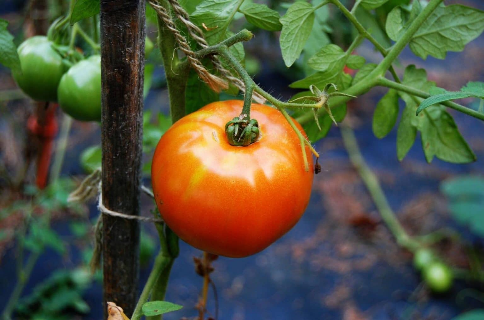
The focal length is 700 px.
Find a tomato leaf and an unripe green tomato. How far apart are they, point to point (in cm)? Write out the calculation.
Tomato leaf: pixel (434, 125), depth ≈ 43.9 cm
Unripe green tomato: pixel (82, 90), depth ≈ 45.6 cm
Offset across the image ≈ 22.7 cm
Depth offset = 45.6 - 43.9 = 1.7 cm
Distance = √(offset across the image² + depth offset²) = √(22.7² + 1.7²) = 22.8 cm
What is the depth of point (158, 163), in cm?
37.4
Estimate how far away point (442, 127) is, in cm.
43.8
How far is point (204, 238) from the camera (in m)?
0.366
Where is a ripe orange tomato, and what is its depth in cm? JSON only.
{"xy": [230, 180], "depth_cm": 35.8}
